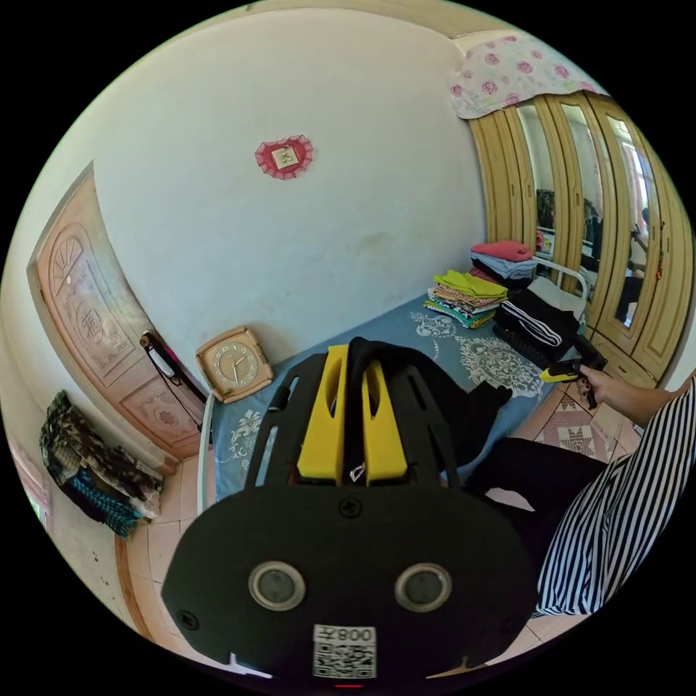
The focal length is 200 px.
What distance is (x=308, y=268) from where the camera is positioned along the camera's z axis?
110.5 cm

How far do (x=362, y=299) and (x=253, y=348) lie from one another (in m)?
0.764

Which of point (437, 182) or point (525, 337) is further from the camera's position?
point (437, 182)

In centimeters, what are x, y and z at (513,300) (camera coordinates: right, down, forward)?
(84.8, -27.8, 83.3)

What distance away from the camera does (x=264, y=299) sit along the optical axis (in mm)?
1086

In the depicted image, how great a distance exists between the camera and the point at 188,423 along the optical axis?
1321 mm

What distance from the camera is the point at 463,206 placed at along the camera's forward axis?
125.4 centimetres

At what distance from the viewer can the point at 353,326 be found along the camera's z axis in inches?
55.30

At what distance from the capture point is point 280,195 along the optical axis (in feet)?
2.758

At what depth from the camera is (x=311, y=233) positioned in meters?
1.010

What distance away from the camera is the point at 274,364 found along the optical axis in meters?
1.302

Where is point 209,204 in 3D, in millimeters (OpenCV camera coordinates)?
(-709, -759, 713)

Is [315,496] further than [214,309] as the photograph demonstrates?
No

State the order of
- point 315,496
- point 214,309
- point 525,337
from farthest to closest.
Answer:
point 214,309, point 525,337, point 315,496

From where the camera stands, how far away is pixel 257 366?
3.769ft

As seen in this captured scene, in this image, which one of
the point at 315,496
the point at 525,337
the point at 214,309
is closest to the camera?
the point at 315,496

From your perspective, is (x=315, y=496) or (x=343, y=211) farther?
(x=343, y=211)

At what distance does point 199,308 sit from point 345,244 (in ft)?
3.040

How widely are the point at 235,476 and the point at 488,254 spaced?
2.035m

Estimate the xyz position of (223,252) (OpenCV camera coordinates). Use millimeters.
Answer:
(-664, -533, 873)

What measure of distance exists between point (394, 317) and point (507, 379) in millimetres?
827

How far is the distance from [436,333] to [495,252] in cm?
78.6

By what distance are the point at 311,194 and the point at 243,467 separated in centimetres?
140.8
